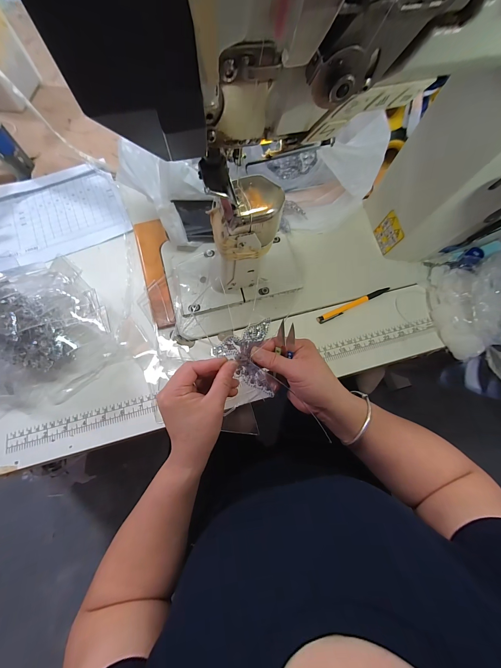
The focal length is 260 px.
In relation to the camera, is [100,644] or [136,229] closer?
[100,644]

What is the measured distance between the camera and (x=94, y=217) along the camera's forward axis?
486 mm

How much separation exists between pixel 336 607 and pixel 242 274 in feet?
1.215

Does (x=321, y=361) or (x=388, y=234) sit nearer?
(x=321, y=361)

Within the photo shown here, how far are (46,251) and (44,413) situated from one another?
28.2cm

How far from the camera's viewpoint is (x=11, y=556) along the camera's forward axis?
97.6cm

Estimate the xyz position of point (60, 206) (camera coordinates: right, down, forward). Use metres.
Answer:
(-0.356, -0.239, 0.491)

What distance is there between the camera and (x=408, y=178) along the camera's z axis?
14.13 inches

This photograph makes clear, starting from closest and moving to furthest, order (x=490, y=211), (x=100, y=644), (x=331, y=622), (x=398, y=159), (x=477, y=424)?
(x=331, y=622) < (x=100, y=644) < (x=490, y=211) < (x=398, y=159) < (x=477, y=424)

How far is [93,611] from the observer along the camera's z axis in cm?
26.0

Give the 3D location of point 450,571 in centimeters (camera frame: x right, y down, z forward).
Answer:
(14.5, 17.2, 19.0)

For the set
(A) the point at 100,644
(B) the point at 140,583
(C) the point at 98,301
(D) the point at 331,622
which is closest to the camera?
(D) the point at 331,622

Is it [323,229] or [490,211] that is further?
[323,229]

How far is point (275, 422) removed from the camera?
590 millimetres

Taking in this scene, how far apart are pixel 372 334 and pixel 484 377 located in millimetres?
234

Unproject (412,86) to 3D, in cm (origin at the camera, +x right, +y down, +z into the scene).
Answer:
(10.2, -15.7, 16.5)

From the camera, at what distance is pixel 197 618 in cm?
19.8

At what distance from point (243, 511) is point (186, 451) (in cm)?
8.4

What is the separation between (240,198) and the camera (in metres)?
0.262

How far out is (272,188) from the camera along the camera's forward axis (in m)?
0.268

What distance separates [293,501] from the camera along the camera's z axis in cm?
26.5

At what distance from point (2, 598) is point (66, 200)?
4.558ft

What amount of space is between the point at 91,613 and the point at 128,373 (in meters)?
0.254
